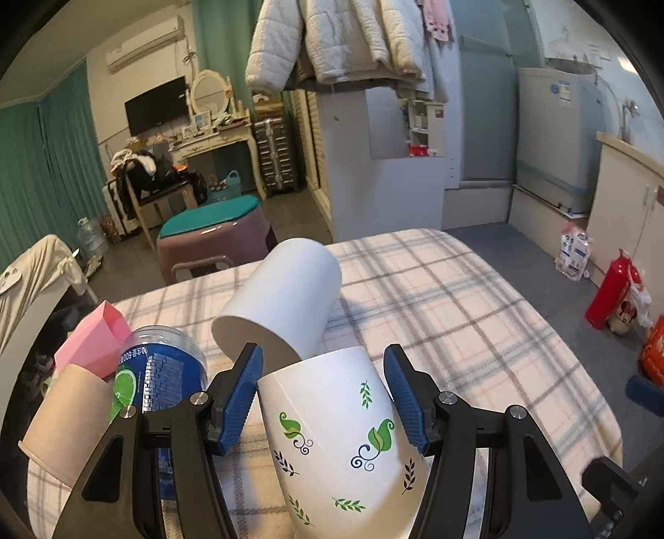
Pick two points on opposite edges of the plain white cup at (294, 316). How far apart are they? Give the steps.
Physical size ≈ 6.6 cm
Endpoints: (247, 278), (322, 339)
Size in pixels = √((322 - 247)² + (339 - 278)²) = 97 px
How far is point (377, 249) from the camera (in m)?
0.304
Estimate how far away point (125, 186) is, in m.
1.216
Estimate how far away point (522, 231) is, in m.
1.235
